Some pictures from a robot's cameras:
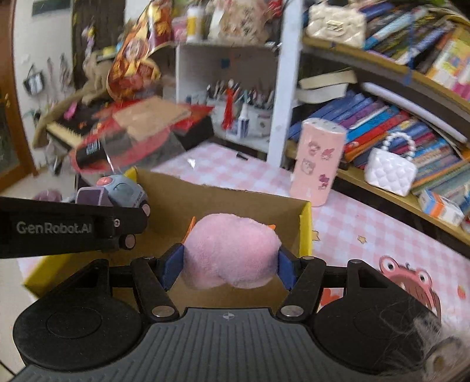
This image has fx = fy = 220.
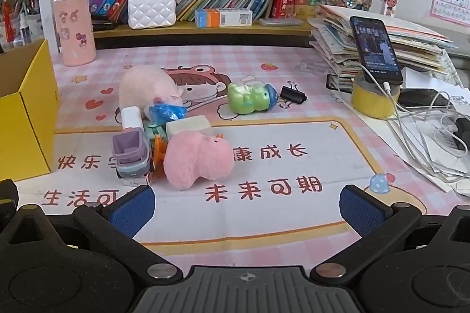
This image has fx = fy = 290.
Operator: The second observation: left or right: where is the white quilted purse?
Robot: left
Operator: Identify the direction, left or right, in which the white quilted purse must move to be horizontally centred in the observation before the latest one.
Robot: left
